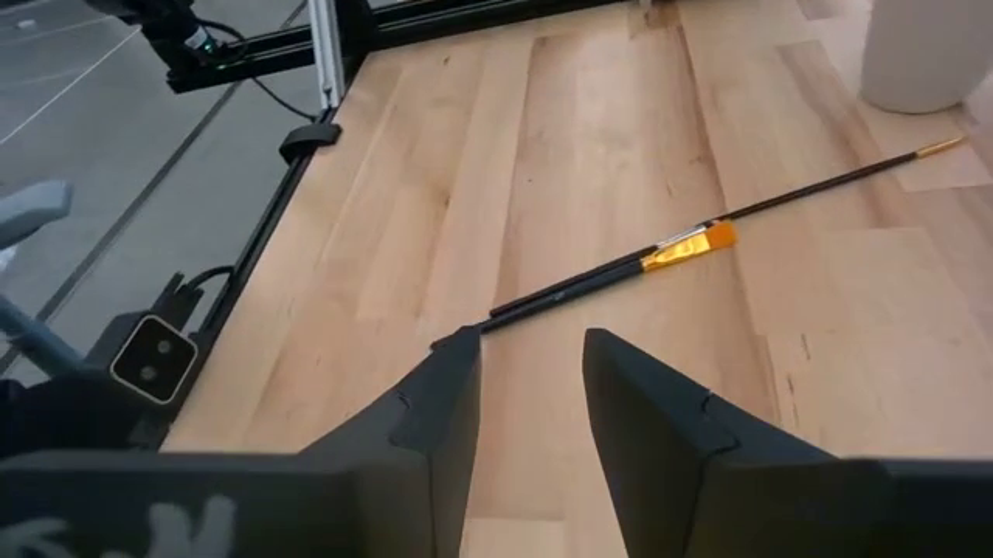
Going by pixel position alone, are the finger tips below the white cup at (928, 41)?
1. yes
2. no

1.

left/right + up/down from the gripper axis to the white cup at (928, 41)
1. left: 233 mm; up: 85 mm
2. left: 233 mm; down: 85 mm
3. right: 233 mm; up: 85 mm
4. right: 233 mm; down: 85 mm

3.

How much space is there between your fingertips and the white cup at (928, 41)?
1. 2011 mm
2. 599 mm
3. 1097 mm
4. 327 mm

4.

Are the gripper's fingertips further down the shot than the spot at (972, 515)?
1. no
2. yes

1.

